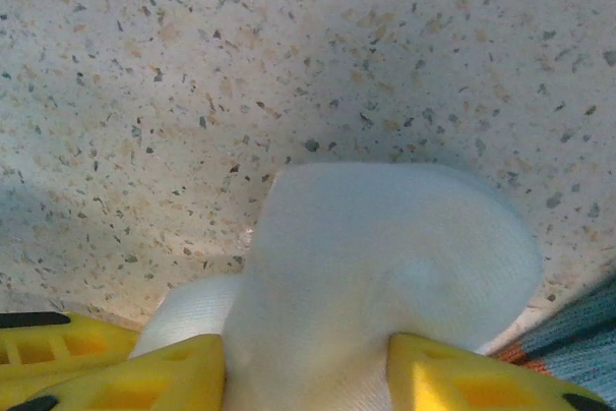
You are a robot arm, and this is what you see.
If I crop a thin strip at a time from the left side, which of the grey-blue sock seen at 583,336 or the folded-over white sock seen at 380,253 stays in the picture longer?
The grey-blue sock
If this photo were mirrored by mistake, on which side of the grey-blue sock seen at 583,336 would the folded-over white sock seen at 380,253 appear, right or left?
Right
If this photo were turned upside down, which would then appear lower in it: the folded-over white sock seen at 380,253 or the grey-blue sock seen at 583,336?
The folded-over white sock
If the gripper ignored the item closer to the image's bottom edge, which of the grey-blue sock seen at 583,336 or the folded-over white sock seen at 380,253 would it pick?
The folded-over white sock
